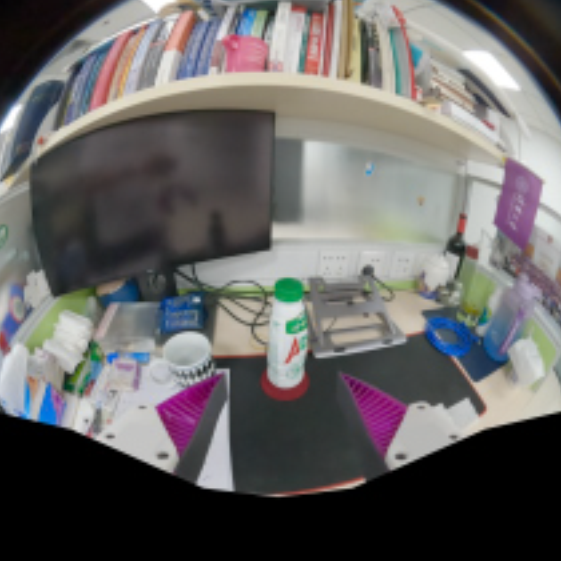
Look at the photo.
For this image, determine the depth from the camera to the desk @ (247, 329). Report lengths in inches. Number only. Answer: 21.0
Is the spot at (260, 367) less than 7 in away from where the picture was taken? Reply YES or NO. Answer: NO
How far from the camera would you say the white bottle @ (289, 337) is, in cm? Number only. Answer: 32.6
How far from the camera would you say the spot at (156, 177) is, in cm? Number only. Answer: 36.3
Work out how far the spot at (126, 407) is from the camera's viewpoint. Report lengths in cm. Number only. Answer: 30.0
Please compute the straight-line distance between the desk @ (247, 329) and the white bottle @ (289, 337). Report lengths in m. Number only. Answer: 0.228
